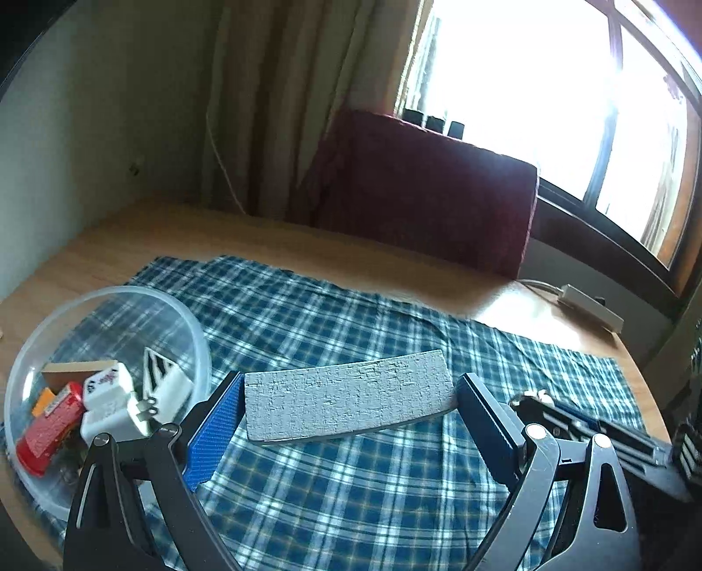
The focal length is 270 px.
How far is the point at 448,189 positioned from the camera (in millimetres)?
458

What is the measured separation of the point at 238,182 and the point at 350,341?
57.2 centimetres

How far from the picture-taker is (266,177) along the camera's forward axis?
61.4 cm

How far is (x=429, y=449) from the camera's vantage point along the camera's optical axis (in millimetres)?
176

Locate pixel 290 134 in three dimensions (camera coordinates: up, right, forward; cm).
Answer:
(37.4, -14.0, 52.4)

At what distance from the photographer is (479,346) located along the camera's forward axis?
0.940 feet

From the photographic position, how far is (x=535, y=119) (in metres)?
0.608

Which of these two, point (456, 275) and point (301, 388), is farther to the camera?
point (456, 275)

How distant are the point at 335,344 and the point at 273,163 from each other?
0.526 metres

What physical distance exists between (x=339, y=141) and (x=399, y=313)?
0.387 meters

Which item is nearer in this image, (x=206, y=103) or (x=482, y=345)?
(x=482, y=345)

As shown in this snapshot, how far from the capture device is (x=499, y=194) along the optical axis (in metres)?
0.427

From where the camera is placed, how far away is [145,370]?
14.7 cm

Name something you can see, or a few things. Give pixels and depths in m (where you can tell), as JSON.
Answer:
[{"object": "clear bowl", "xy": [200, 338]}, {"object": "white slab", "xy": [347, 402], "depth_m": 0.100}, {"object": "plaid cloth", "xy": [351, 492], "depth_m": 0.143}]

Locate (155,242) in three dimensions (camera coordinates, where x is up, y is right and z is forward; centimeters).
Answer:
(8.9, -31.5, 34.4)

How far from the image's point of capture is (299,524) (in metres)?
0.119

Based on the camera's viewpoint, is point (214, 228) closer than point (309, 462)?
No

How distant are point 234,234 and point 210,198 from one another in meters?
0.344
